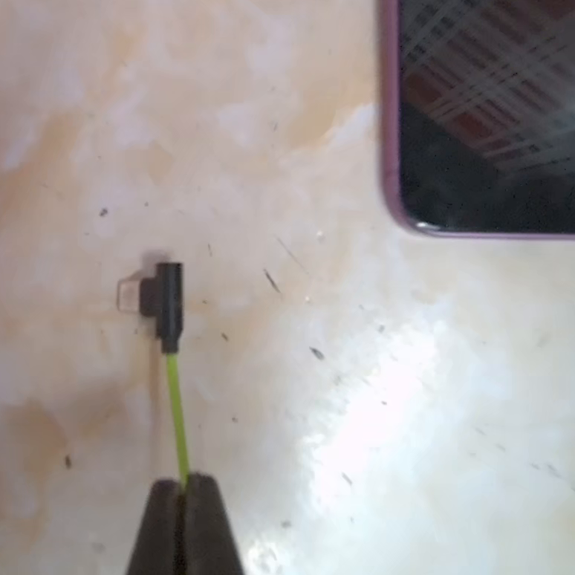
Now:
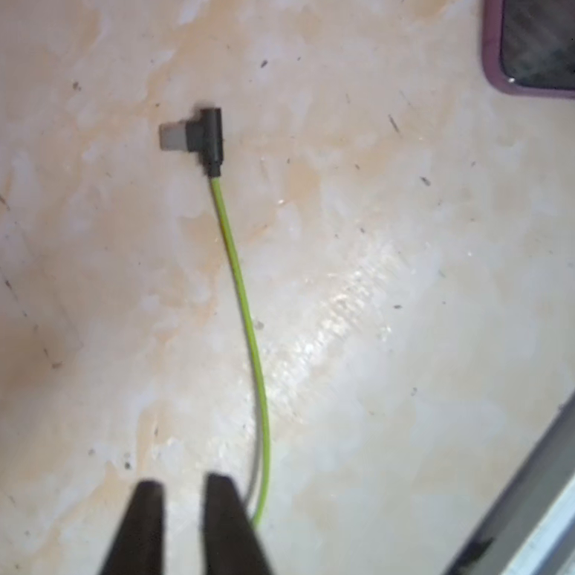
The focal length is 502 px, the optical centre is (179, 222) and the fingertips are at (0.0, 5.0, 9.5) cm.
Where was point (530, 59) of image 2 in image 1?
[449, 191]
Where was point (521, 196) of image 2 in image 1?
[452, 370]
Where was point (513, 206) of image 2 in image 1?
[442, 383]
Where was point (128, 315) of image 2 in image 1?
out of view
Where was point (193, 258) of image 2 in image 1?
[18, 458]
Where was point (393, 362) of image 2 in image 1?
out of view
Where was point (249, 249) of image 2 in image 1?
[87, 445]
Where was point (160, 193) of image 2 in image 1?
out of view
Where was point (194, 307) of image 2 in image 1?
[18, 523]
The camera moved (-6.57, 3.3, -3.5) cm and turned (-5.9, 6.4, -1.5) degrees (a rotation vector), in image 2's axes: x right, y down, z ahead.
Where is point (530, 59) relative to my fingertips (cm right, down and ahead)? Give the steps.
Match in image 1: (449, 191)
Lens distortion: small
Corrected for the turn = (449, 191) rotated by (5.9, -6.4, 1.5) degrees = (384, 148)
Shift in x = 384 - 530 = -146 px
Pixels from centre = 384 - 179 = 205 px
Depth = (focal length · move right - pixels from centre · move ahead) / shift = (502 · (-6.57) - 205 · (-3.5)) / (-146) = (-3298.14 - (-717.5)) / (-146) = -2580.64 / (-146) = 17.7 cm
Right of the camera ≈ 12.4 cm
Down from the camera ≈ -5.4 cm
Offset = (right, down, depth) - fingertips = (12.4, -5.4, 17.7) - (0.0, 5.0, 9.5) = (12.4, -10.4, 8.2) cm
Between the fingers? no
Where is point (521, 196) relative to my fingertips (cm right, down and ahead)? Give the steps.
Match in image 1: (452, 370)
Lens distortion: small
Corrected for the turn = (452, 370) rotated by (5.9, -6.4, 1.5) degrees = (375, 315)
Shift in x = 375 - 521 = -146 px
Pixels from centre = 375 - 179 = 196 px
Depth = (focal length · move right - pixels from centre · move ahead) / shift = (502 · (-6.57) - 196 · (-3.5)) / (-146) = (-3298.14 - (-686)) / (-146) = -2612.14 / (-146) = 17.9 cm
Right of the camera = (x - centre x) · depth / focal length = (521 - 179) · 17.9 / 502 = 12.2 cm
Down from the camera = (y - centre y) · depth / focal length = (196 - 222) · 17.9 / 502 = -0.9 cm
Offset = (right, down, depth) - fingertips = (12.2, -0.9, 17.9) - (0.0, 5.0, 9.5) = (12.2, -5.9, 8.4) cm
Between the fingers? no
